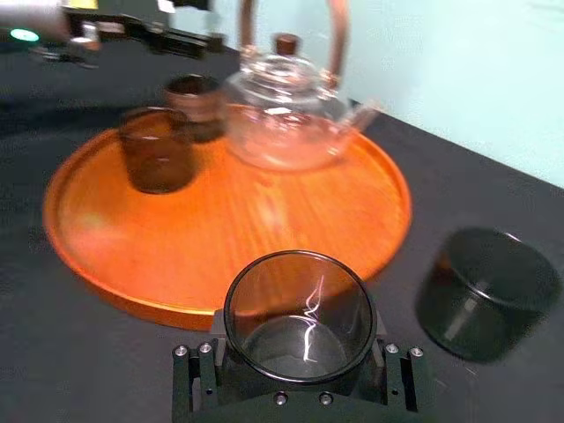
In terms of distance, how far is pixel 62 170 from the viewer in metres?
0.33

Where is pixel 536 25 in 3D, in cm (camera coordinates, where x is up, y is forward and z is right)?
(20.3, 36.4, 26.6)

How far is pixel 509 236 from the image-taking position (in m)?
0.23

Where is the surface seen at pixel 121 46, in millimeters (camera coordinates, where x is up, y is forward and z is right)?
(360, 725, -343)

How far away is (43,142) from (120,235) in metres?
0.22

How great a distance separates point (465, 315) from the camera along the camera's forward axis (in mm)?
204

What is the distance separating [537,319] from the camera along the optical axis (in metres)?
0.19

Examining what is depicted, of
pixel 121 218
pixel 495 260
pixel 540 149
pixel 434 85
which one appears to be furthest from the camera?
pixel 434 85

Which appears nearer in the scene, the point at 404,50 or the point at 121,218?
the point at 121,218

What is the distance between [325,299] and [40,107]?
501 millimetres

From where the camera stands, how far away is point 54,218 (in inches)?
11.28

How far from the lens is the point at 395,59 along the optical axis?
1.631 feet

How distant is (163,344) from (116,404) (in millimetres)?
40

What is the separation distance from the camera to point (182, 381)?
141mm

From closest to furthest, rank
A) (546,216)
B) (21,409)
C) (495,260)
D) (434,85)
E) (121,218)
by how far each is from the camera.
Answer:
1. (21,409)
2. (495,260)
3. (121,218)
4. (546,216)
5. (434,85)

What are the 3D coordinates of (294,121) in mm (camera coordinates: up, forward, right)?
(93, 337, 10)

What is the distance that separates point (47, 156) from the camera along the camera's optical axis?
38.1 cm

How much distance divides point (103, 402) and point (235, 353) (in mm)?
95

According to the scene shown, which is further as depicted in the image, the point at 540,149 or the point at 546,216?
the point at 540,149

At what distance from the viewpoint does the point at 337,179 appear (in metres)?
0.37

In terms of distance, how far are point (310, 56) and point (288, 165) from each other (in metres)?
0.35

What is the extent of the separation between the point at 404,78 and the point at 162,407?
49.6 centimetres
